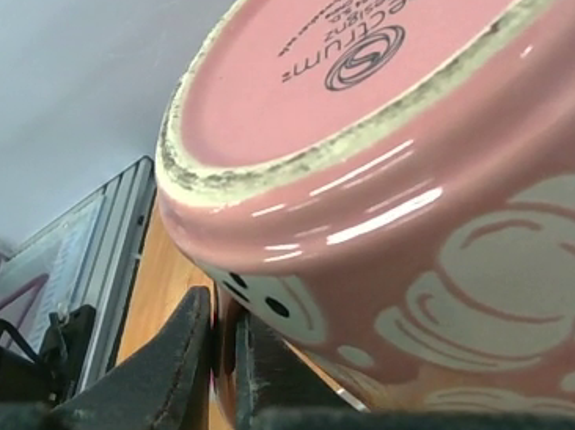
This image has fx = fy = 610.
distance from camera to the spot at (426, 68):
0.06 meters.
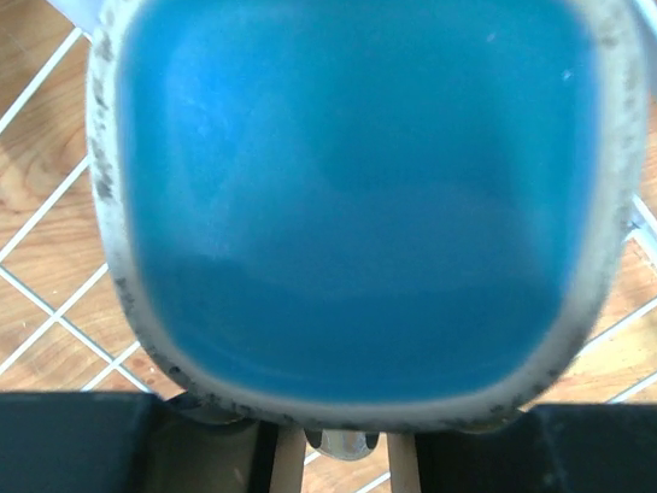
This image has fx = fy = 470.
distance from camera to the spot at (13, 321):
0.23 meters.
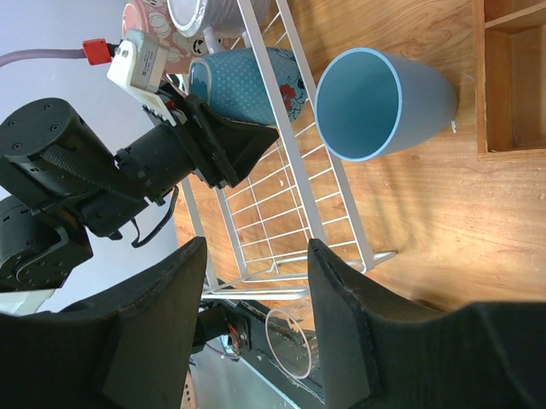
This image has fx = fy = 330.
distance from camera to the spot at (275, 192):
0.50 meters.
